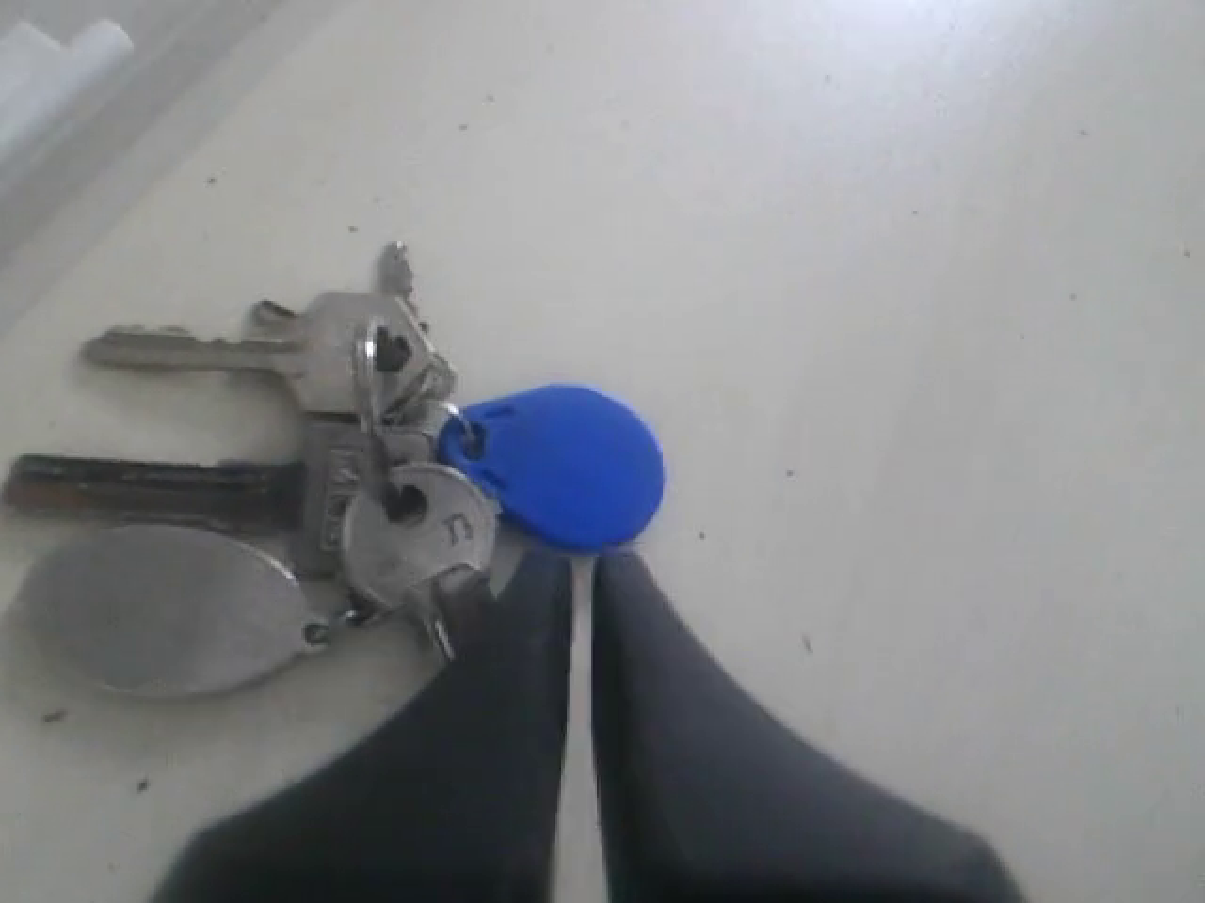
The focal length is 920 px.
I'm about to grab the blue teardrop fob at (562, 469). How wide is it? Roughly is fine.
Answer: My estimate is 34 mm.
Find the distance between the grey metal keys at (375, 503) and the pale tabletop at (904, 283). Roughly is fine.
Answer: Best guess: 118 mm.
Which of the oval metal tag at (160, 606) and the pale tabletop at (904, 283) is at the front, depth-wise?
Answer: The oval metal tag.
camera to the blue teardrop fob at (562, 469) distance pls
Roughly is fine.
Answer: About 156 mm from the camera.
